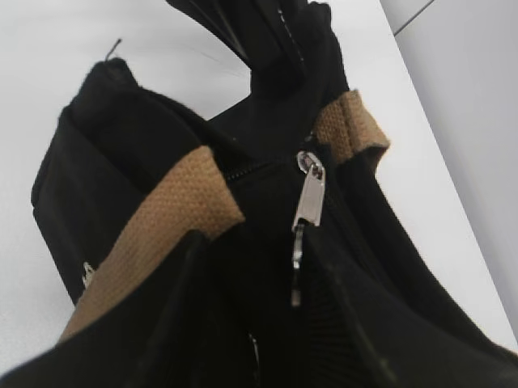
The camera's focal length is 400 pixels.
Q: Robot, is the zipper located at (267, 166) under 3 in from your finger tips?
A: Yes
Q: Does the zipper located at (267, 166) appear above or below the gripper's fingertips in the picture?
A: Above
